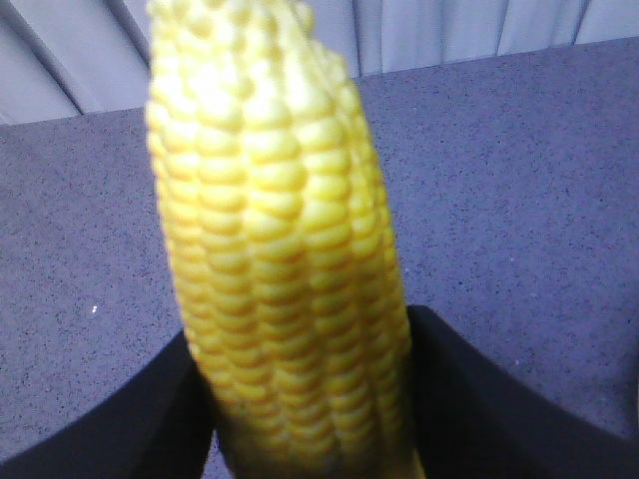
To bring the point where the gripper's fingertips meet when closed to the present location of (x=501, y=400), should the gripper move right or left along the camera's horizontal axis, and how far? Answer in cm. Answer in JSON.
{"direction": "right", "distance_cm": 3.0}

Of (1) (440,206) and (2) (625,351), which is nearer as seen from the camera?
(2) (625,351)

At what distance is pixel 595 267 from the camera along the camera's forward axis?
1.400ft

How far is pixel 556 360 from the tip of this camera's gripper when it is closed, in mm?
351

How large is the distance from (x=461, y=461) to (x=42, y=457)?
62 millimetres

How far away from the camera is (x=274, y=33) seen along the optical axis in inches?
2.88

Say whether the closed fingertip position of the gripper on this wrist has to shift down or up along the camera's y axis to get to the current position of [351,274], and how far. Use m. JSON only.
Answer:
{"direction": "up", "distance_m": 0.021}

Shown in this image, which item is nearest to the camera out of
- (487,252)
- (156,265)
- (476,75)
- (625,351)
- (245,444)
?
(245,444)

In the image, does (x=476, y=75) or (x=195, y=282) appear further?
(x=476, y=75)

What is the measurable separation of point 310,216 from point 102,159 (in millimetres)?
579

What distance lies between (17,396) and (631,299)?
55.4 cm

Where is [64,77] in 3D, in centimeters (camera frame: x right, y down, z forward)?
(-28.8, -16.8, 58.8)

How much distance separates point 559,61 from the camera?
1.772 feet

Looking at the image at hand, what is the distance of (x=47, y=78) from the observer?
0.588 m

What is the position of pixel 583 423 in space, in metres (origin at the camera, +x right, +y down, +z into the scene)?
(0.039, 0.029, 0.070)

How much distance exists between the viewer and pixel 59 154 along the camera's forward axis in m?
0.613

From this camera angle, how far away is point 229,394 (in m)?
0.091

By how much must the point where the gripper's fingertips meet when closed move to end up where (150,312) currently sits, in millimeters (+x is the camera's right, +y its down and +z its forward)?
(-154, 62, 364)

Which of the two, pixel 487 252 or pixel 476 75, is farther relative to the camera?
pixel 476 75

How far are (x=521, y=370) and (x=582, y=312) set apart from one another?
7.2 cm

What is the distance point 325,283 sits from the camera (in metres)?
0.081

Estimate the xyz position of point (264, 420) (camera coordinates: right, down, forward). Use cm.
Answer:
(-0.8, 3.7, 9.1)

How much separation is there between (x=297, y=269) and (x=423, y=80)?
1.735 ft

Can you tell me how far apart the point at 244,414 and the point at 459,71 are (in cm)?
54.2

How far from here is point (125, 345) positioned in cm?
47.3

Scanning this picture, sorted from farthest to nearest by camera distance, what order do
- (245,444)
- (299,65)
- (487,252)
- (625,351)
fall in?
(487,252) → (625,351) → (245,444) → (299,65)

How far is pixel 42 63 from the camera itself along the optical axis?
573 mm
